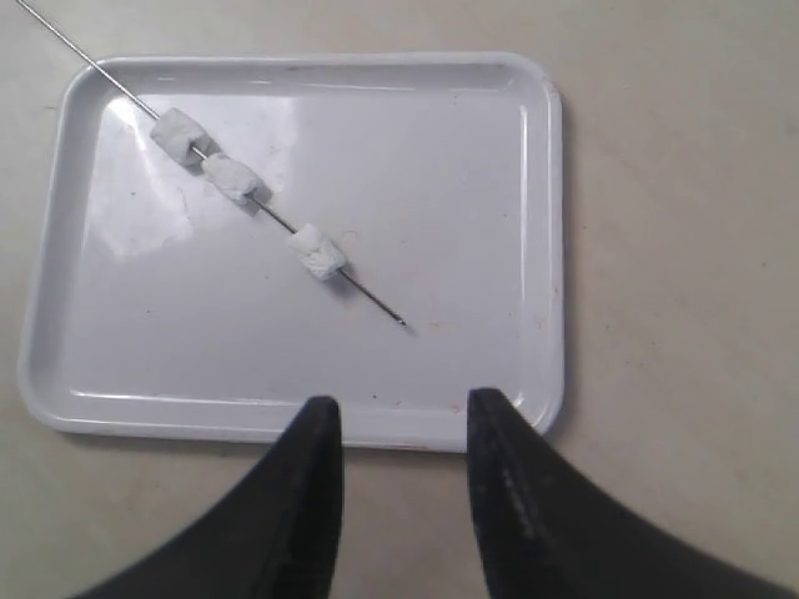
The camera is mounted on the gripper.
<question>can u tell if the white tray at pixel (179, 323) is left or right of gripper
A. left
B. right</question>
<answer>A</answer>
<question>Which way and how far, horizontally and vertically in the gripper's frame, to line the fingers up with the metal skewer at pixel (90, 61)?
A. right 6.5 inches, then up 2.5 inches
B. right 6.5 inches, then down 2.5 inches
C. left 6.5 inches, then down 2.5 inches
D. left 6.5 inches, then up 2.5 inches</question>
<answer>D</answer>
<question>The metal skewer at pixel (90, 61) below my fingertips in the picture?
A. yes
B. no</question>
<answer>B</answer>
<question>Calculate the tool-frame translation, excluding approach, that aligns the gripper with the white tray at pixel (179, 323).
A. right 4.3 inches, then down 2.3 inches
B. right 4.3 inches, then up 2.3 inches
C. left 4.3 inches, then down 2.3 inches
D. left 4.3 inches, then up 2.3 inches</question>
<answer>C</answer>
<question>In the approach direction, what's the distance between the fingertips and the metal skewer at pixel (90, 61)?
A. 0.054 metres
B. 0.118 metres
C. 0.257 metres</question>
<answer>C</answer>
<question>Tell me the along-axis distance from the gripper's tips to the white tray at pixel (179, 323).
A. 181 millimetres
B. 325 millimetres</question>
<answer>A</answer>
